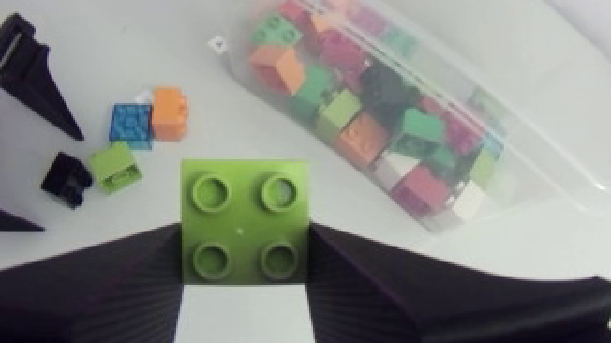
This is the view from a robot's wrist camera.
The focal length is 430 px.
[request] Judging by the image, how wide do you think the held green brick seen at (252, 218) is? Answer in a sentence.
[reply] That'd be about 1.2 inches.
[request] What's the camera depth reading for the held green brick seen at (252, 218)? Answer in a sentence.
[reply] It's 3.7 inches away.
